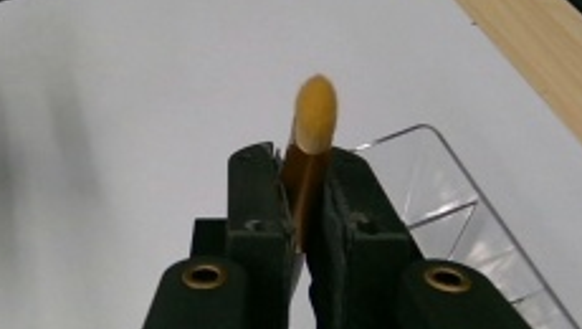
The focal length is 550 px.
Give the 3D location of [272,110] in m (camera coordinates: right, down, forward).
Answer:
(-0.015, -0.040, 0.405)

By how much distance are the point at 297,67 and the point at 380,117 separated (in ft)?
0.26

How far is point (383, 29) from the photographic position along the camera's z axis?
0.45 m

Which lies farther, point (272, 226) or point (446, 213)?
point (446, 213)

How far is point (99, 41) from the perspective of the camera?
450 millimetres

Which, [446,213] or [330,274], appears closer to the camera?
[330,274]

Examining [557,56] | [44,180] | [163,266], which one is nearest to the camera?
[163,266]

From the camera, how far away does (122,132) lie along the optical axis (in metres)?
0.40

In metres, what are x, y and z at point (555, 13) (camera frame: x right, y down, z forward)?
(0.220, -0.126, 0.478)

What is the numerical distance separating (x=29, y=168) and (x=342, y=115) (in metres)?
0.23

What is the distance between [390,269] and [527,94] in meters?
0.37

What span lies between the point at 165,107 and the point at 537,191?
0.856ft

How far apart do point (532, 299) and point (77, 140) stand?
1.024ft

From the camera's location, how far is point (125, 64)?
1.428ft

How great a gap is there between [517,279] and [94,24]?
1.260 feet

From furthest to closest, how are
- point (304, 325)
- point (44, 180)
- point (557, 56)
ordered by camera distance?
point (557, 56), point (44, 180), point (304, 325)

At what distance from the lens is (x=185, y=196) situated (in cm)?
36.9

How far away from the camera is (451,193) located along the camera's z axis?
0.27 metres

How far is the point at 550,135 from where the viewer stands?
385mm

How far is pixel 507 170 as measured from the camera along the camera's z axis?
37.1cm

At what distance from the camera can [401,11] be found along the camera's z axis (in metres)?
0.46

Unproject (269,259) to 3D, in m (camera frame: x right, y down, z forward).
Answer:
(-0.003, 0.013, 0.076)

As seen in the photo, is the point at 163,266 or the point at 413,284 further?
the point at 163,266
